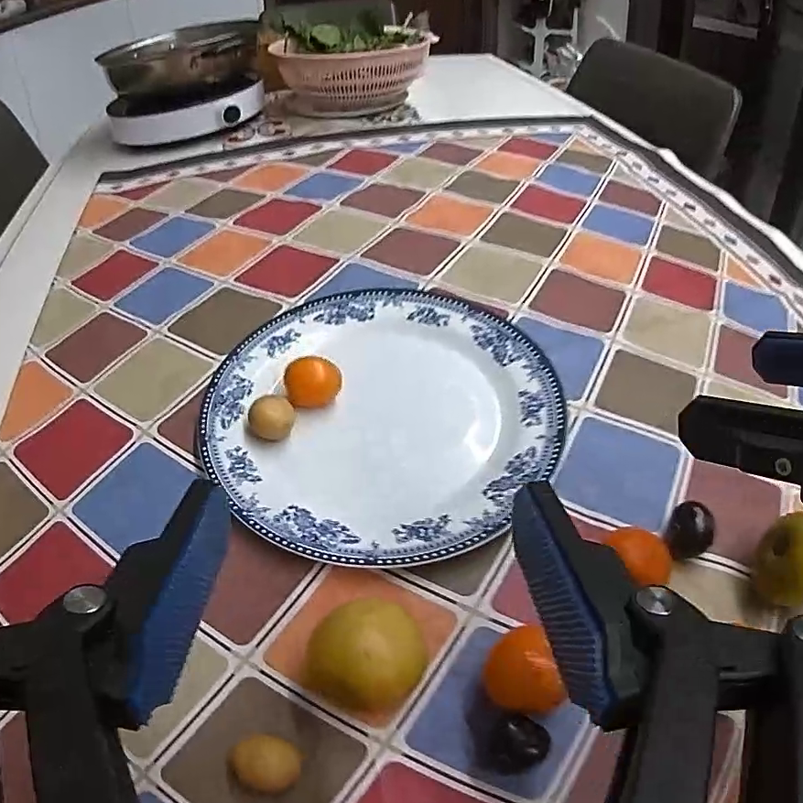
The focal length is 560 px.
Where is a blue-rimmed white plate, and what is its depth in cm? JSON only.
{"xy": [445, 413], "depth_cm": 33.7}
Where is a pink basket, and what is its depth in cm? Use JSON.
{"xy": [348, 82], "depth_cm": 72.3}
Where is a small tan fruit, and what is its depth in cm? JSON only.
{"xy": [262, 760], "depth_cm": 17.3}
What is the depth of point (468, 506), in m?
0.278
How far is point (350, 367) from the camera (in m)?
0.369
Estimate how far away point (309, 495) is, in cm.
29.2
